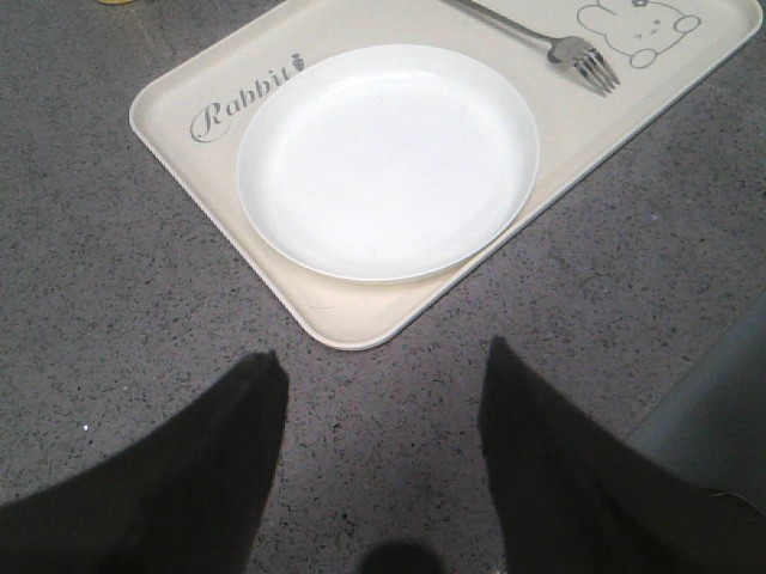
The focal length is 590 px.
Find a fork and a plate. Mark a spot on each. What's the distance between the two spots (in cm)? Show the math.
Fork: pixel (570, 50), depth ≈ 40.6 cm
Plate: pixel (387, 164), depth ≈ 37.2 cm
Offset across the image ≈ 15.1 cm
Depth offset = 40.6 − 37.2 = 3.4 cm
Straight-line distance = √(offset across the image² + depth offset²) = √(15.1² + 3.4²) = 15.5 cm
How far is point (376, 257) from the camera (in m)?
0.337
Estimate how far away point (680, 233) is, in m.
0.327
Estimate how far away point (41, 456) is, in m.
0.304
